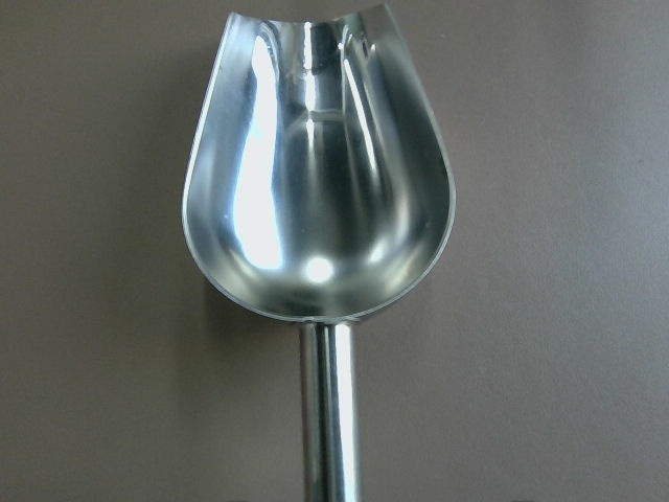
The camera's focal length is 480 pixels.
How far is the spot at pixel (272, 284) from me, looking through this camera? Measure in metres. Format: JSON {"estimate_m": 0.176}
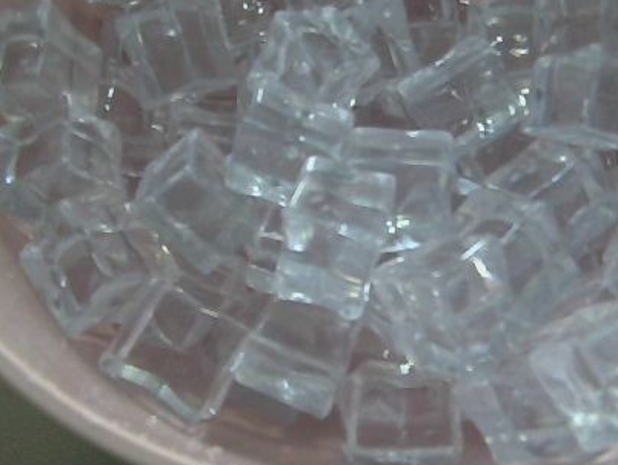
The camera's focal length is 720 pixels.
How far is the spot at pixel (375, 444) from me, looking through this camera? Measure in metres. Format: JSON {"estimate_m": 0.146}
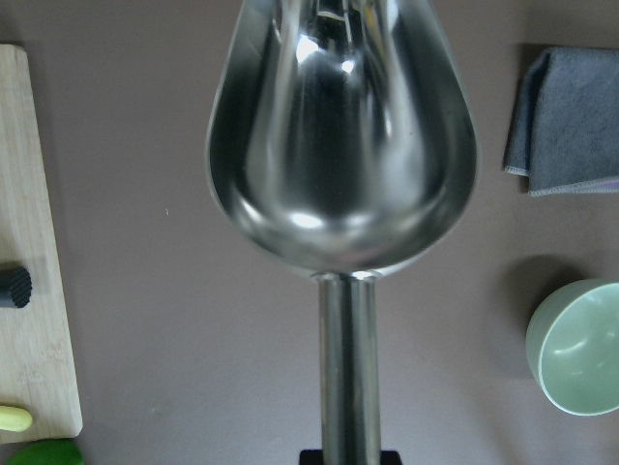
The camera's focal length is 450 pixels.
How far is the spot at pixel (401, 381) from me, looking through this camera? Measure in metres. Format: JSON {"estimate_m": 0.450}
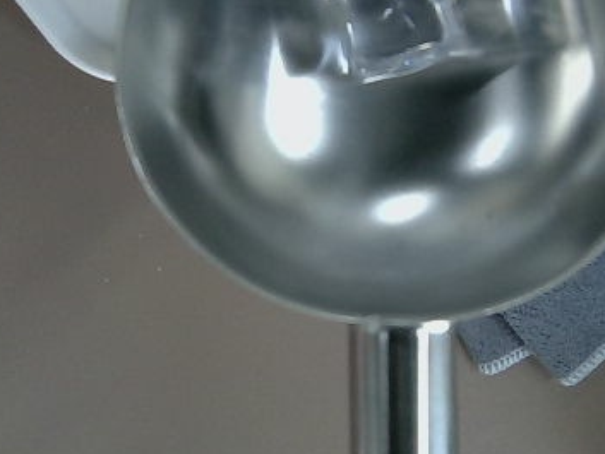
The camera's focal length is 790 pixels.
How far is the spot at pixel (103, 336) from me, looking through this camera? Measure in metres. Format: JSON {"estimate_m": 0.312}
